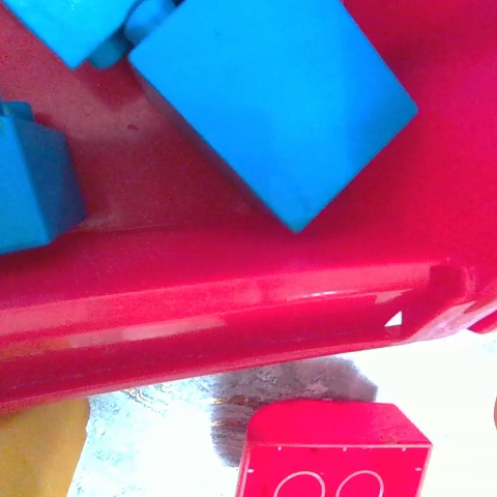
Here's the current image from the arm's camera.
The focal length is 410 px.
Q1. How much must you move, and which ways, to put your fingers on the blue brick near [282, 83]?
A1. 0.00 m to the left / 0.07 m up / 0.00 m forward

